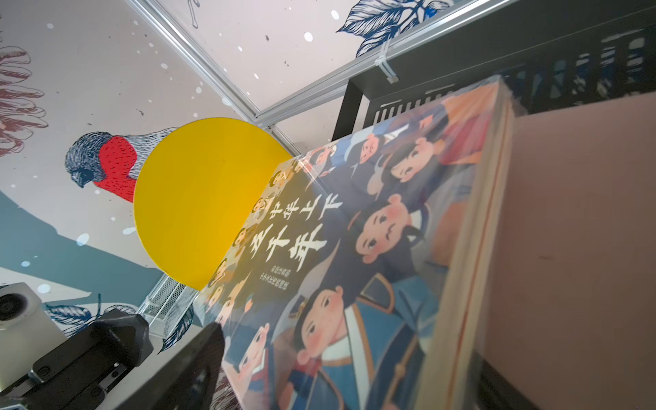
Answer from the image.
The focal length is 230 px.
Please tell me the depth of the spot at (56, 388) as seen from the camera.
Answer: 215 mm
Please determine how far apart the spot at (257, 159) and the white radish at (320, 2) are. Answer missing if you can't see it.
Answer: missing
Where in the image can you see the book? Answer missing if you can't see it.
Answer: (355, 266)
